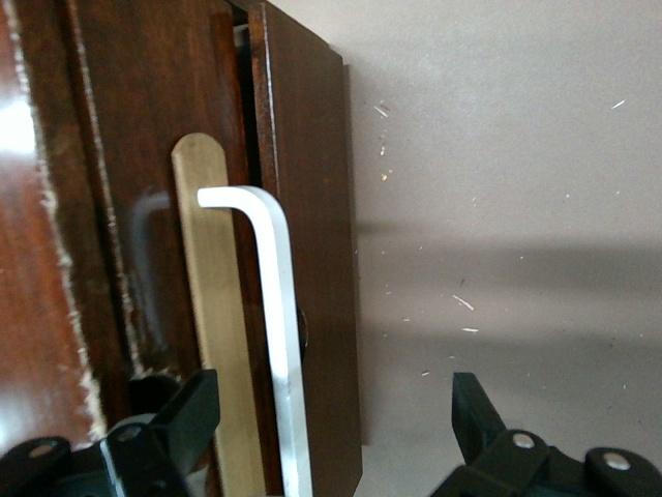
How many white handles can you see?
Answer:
Just one.
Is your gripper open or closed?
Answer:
It's open.
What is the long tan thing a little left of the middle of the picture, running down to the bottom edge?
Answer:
It is a flat strip that looks like light-coloured wood.
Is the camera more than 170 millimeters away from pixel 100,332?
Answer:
Nope
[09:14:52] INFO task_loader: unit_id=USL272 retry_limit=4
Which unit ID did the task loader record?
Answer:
USL272
